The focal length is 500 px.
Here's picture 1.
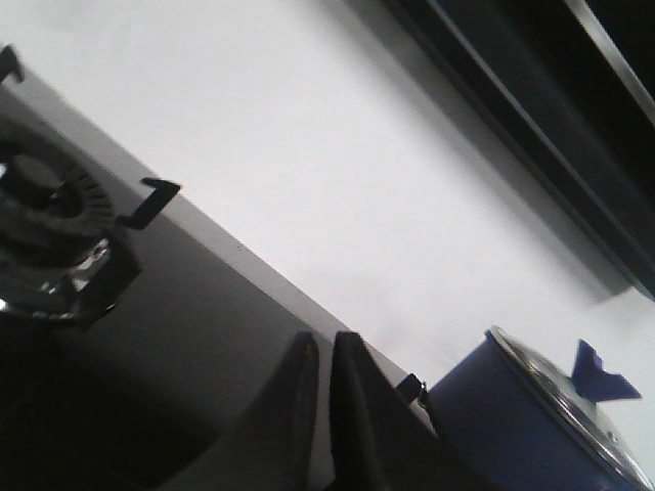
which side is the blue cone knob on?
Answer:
right
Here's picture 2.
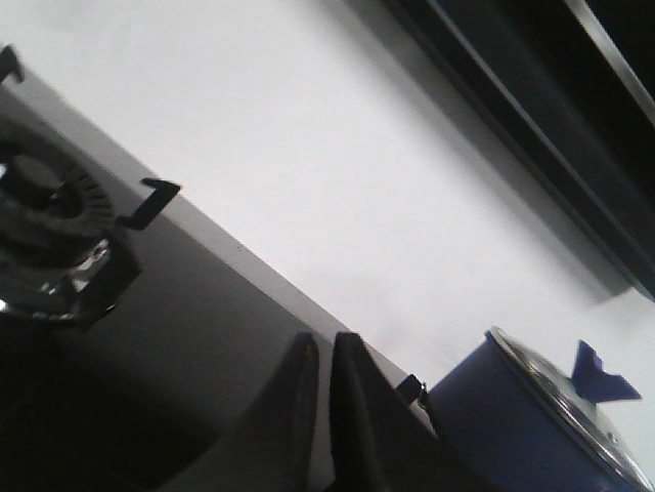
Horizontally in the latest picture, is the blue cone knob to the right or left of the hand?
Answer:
right
